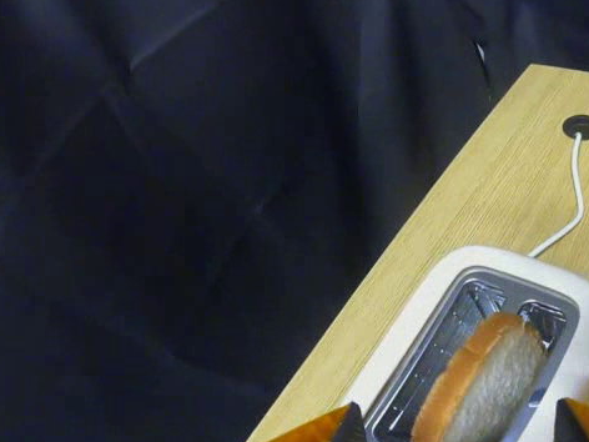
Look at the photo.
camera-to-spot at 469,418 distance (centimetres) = 14.1
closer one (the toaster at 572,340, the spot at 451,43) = toaster at 572,340
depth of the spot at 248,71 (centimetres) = 71.3
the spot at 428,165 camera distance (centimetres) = 98.0
